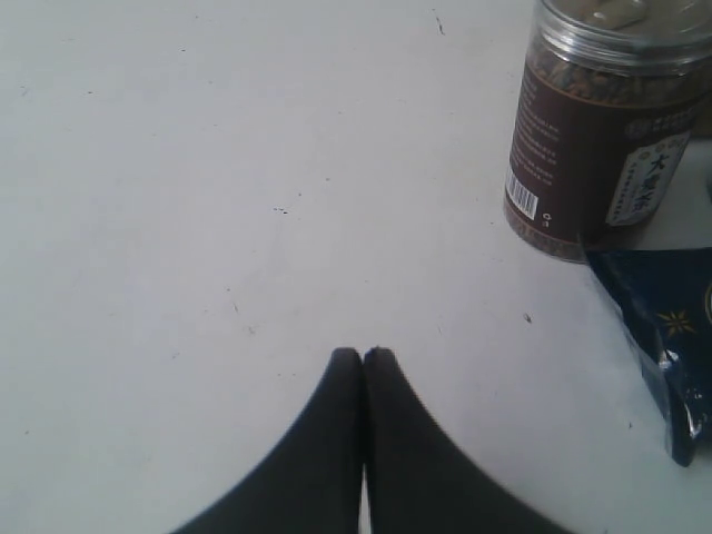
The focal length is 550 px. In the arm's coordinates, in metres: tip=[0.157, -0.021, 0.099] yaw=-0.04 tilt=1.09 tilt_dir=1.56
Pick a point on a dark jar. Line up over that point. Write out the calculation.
Dark jar: at (601, 134)
Spot straight below the gripper: (370, 529)
Error right in the image ≈ 0.093 m
Error up in the image ≈ 0.121 m
Image right, in the arm's axes = (cos(yaw), sin(yaw)) = (cos(-0.04), sin(-0.04)) = (0.999, -0.040)
Image up, in the arm's axes = (-sin(yaw), cos(yaw)) = (0.040, 0.999)
Move = error right × image right + error up × image up = 0.093 × (0.999, -0.040) + 0.121 × (0.040, 0.999) = (0.098, 0.117) m
Target = tip + move = (0.157, -0.021) + (0.098, 0.117) = (0.255, 0.096) m
Length of the move = √(0.098² + 0.117²) = 0.153 m
Lined up already (within 0.02 m)? 0.153 ≥ 0.02, so no
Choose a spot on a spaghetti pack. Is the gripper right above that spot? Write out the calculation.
Spaghetti pack: at (669, 355)
Spot straight below the gripper: (370, 529)
Error right in the image ≈ 0.114 m
Error up in the image ≈ 0.053 m
Image right, in the arm's axes = (cos(yaw), sin(yaw)) = (cos(-0.04), sin(-0.04)) = (0.999, -0.040)
Image up, in the arm's axes = (-sin(yaw), cos(yaw)) = (0.040, 0.999)
Move = error right × image right + error up × image up = 0.114 × (0.999, -0.040) + 0.053 × (0.040, 0.999) = (0.116, 0.048) m
Target = tip + move = (0.157, -0.021) + (0.116, 0.048) = (0.273, 0.027) m
Length of the move = √(0.116² + 0.048²) = 0.126 m
Lined up (within 0.02 m)? 0.126 ≥ 0.02, so no
